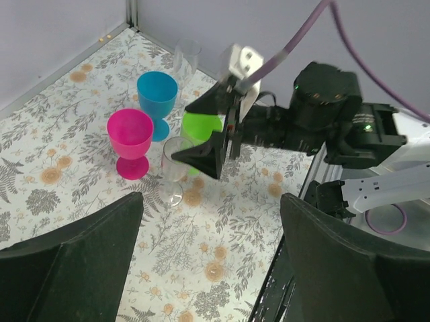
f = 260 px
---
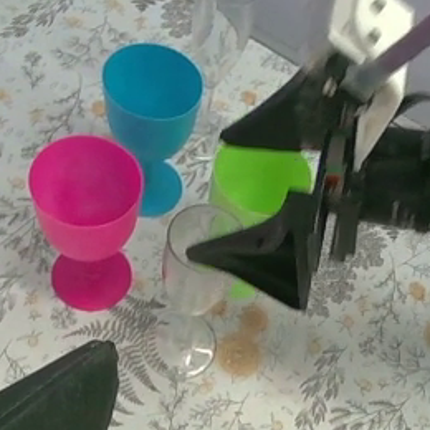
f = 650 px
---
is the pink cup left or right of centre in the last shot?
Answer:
left
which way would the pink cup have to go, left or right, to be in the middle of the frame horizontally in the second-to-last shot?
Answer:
right
